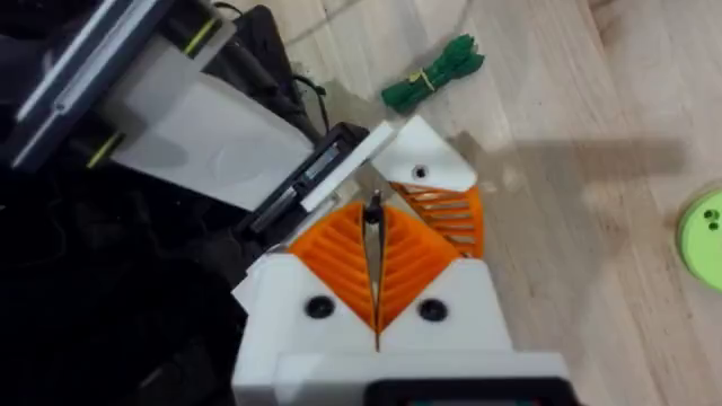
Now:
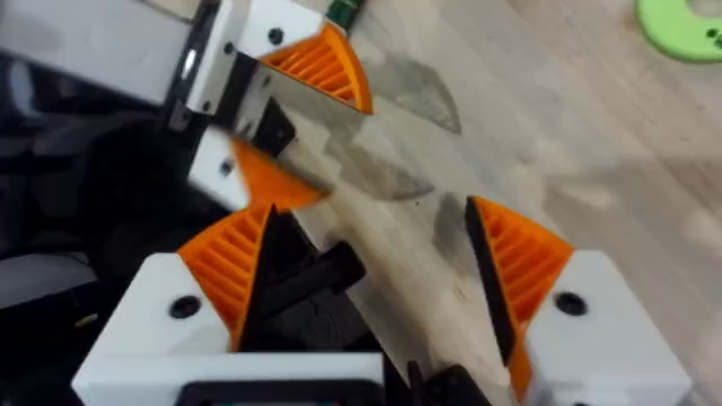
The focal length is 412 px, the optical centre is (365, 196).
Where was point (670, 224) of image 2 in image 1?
[625, 389]
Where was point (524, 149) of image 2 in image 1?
[536, 284]
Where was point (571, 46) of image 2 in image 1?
[613, 220]
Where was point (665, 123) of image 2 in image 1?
[657, 315]
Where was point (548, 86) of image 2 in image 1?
[580, 243]
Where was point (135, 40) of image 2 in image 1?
[251, 165]
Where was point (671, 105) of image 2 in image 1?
[669, 304]
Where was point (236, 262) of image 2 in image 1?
on the gripper
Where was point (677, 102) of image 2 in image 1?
[674, 304]
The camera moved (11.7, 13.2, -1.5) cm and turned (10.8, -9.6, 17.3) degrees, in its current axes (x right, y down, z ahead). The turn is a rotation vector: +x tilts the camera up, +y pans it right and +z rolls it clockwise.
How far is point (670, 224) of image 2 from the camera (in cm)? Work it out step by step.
Match in image 1: (625, 389)
Lens distortion: small
Without the rotation = (625, 389) rotated by (-10.8, 9.6, -17.3) degrees = (845, 407)
Shift in y = 407 - 224 = 183 px
Pixels from centre = 407 - 196 = 211 px
Depth = (focal length · move down - pixels from centre · move ahead) / shift = (412 · 13.2 - 211 · (-1.5)) / 183 = (5438.4 - (-316.5)) / 183 = 5754.9 / 183 = 31.4 cm
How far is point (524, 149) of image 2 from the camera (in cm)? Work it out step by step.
Match in image 1: (536, 284)
Lens distortion: small
Without the rotation = (536, 284) rotated by (-10.8, 9.6, -17.3) degrees = (670, 305)
Shift in y = 305 - 149 = 156 px
Pixels from centre = 305 - 196 = 109 px
Depth = (focal length · move down - pixels from centre · move ahead) / shift = (412 · 13.2 - 109 · (-1.5)) / 156 = (5438.4 - (-163.5)) / 156 = 5601.9 / 156 = 35.9 cm
